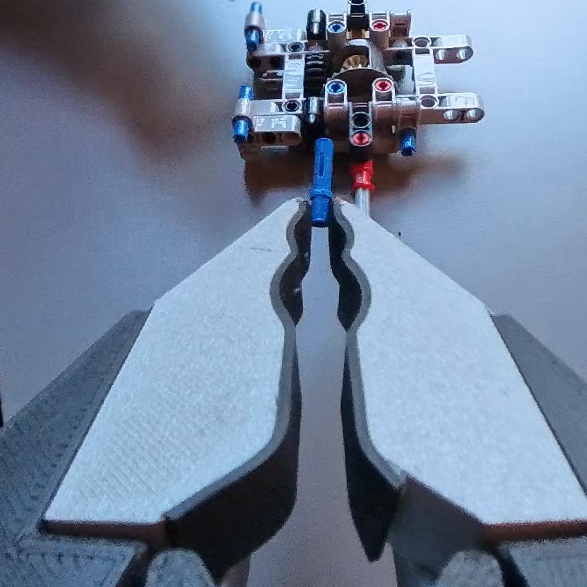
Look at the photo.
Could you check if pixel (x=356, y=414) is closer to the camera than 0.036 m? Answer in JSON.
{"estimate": false}
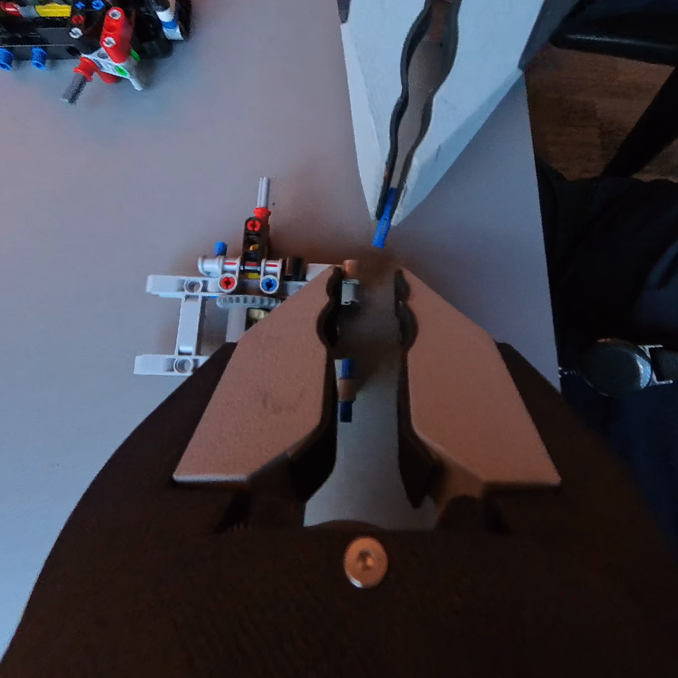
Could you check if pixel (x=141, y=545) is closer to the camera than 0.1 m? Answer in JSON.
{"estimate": true}
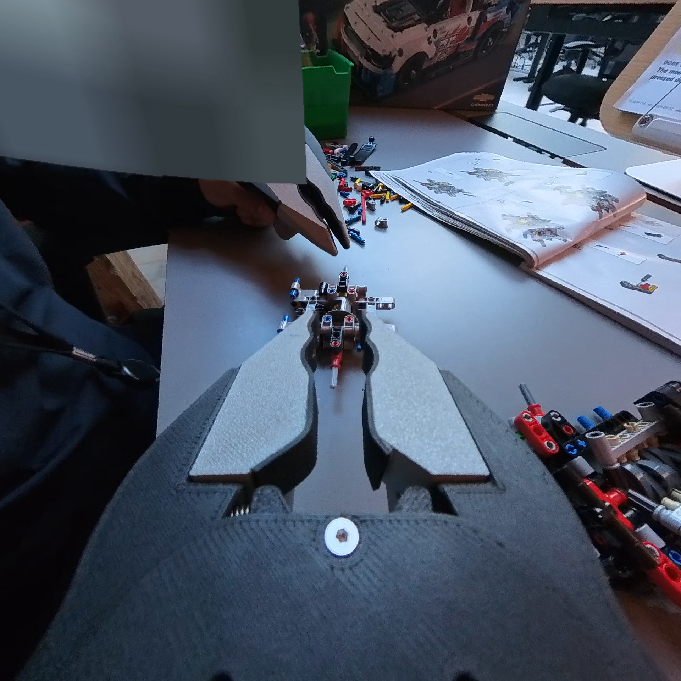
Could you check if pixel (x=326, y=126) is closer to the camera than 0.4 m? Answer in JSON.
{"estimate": false}
